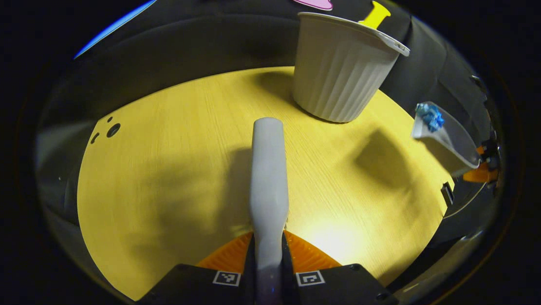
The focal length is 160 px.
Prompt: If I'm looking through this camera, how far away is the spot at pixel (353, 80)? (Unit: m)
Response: 0.207 meters

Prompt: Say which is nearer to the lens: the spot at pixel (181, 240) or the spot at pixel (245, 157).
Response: The spot at pixel (181, 240)

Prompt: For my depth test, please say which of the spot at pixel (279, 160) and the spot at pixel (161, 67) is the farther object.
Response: The spot at pixel (161, 67)

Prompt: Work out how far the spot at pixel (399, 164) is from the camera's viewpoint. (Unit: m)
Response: 0.270 meters

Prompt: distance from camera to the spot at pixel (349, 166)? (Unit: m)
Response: 0.252 meters

